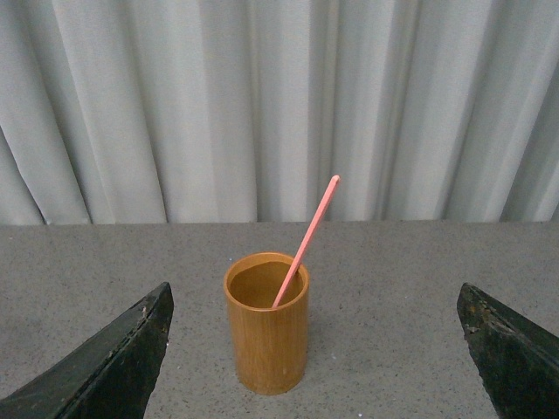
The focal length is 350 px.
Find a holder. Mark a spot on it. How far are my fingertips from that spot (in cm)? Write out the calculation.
Where the fingertips would meet: pixel (307, 291), depth ≈ 10.0 cm
Holder: pixel (268, 326), depth ≈ 30.8 cm
Ahead = object depth - fingertip depth = 30.8 - 10.0 = 20.8 cm
Right of the fingertips ≈ -1.8 cm
Down from the fingertips ≈ 7.7 cm
Distance = √(ahead² + right² + down²) = √(20.8² + (-1.8)² + 7.7²) = 22.3 cm
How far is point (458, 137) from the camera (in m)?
0.590
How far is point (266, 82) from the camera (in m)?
0.563
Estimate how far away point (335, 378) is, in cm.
37.8
